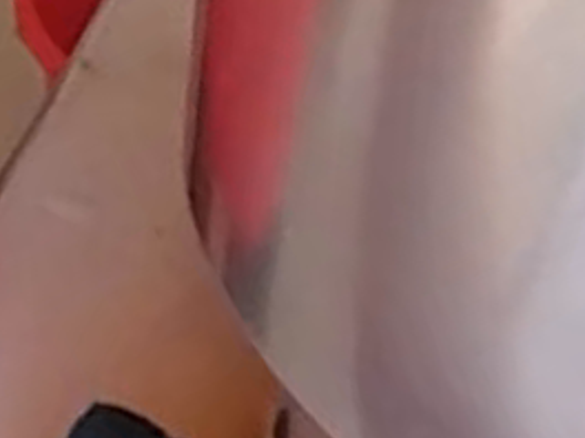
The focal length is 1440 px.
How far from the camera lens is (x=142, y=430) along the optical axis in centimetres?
56.9

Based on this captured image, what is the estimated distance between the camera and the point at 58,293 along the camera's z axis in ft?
2.13

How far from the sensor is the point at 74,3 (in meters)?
1.15

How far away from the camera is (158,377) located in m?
0.64

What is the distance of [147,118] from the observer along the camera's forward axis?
737 mm

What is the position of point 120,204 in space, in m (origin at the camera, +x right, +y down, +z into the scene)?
(-0.082, -0.007, 0.687)

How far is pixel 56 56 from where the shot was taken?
114.9 cm

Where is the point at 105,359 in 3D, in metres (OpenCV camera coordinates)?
(-0.083, 0.063, 0.636)

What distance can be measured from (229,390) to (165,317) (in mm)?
45

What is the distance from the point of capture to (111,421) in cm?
56.0

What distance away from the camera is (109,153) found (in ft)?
2.34

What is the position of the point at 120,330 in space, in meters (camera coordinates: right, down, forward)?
(-0.078, 0.051, 0.646)

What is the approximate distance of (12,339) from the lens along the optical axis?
63.5 centimetres

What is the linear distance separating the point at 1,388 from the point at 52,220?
3.70 inches
